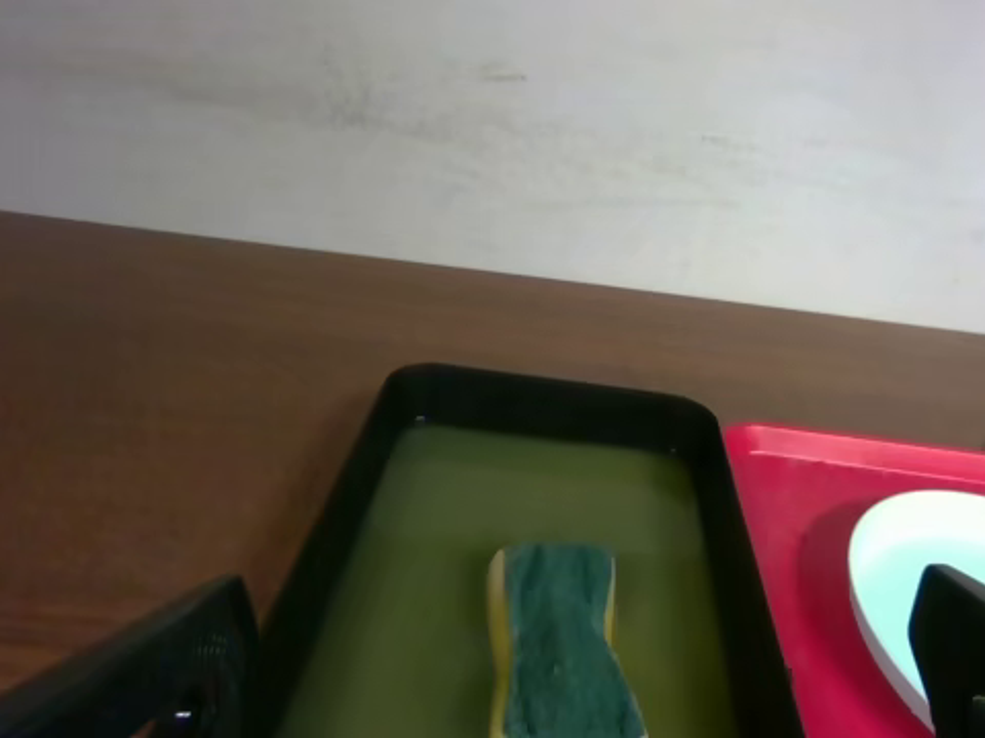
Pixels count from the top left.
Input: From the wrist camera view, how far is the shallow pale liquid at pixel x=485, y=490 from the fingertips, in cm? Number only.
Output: 26.9
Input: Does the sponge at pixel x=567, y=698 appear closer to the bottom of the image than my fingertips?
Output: yes
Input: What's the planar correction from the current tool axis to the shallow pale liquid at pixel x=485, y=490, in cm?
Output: left: 5.6; down: 14.3
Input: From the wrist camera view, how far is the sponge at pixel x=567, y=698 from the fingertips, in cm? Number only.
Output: 16.0
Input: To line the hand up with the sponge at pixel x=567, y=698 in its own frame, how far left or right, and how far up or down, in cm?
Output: left: 0.7; down: 13.4
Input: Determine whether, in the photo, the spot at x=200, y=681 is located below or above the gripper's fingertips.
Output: below
